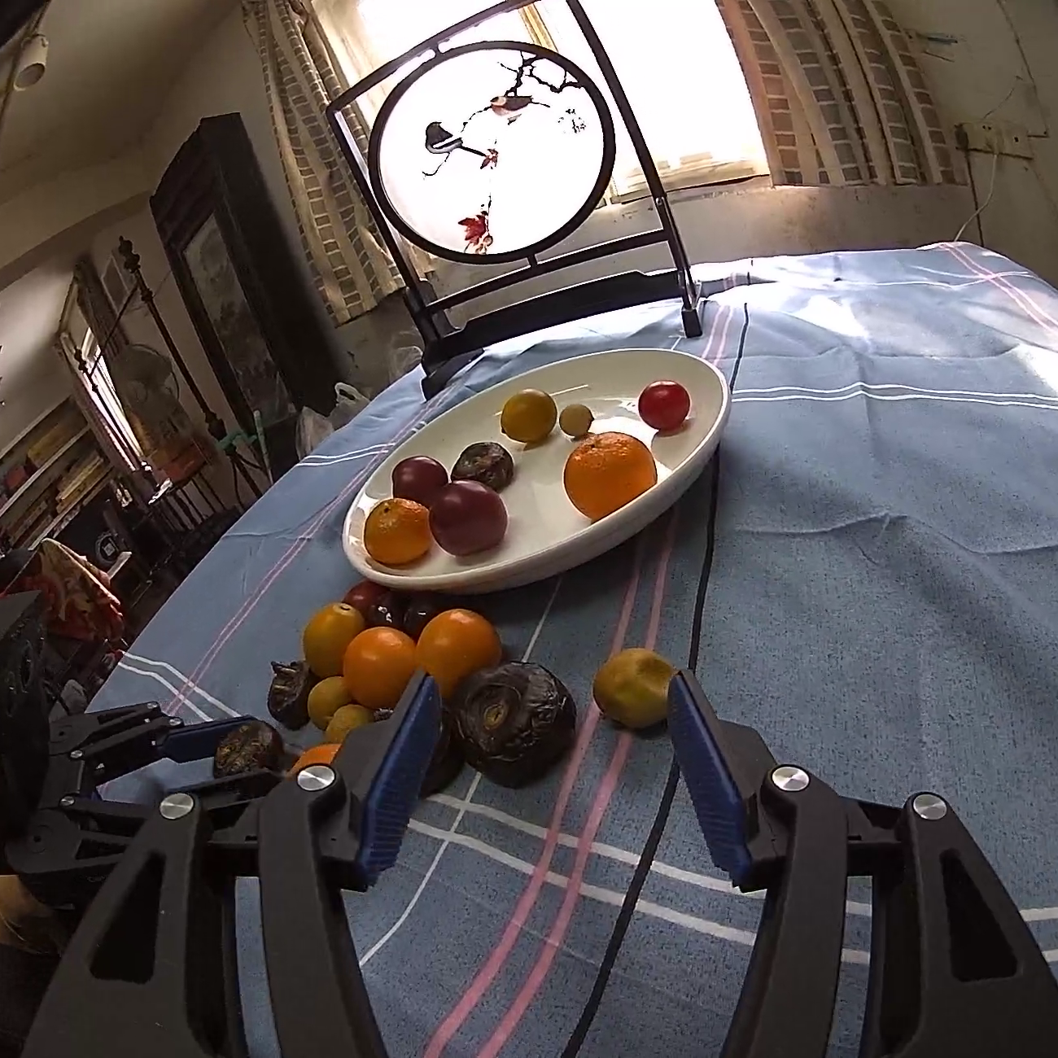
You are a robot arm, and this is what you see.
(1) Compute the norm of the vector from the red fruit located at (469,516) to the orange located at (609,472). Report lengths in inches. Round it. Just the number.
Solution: 3
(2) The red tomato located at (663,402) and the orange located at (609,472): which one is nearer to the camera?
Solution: orange
